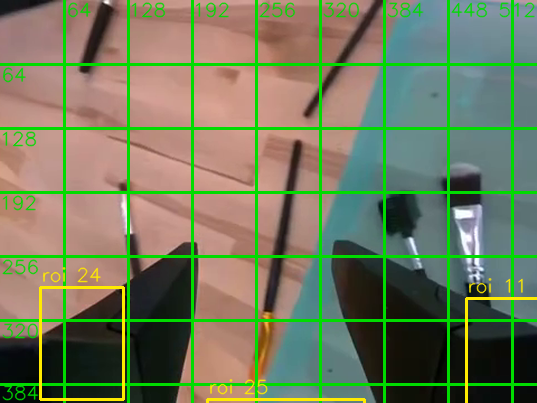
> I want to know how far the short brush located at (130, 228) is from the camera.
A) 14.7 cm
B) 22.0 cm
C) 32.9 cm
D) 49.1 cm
C) 32.9 cm
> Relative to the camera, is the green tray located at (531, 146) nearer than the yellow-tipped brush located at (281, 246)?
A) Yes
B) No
A) Yes
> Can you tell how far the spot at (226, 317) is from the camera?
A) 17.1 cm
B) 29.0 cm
B) 29.0 cm
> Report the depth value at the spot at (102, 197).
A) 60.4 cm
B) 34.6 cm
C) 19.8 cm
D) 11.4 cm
B) 34.6 cm
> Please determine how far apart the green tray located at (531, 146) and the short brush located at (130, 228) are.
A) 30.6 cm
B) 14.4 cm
A) 30.6 cm
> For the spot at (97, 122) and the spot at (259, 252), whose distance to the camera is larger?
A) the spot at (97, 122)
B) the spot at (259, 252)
A) the spot at (97, 122)
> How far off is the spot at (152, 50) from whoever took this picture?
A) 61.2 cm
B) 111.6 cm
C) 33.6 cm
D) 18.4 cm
C) 33.6 cm
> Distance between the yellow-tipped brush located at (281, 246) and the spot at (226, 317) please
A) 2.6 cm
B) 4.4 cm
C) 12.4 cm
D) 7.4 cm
D) 7.4 cm
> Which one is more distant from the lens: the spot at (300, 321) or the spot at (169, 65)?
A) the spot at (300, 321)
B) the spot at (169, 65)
B) the spot at (169, 65)
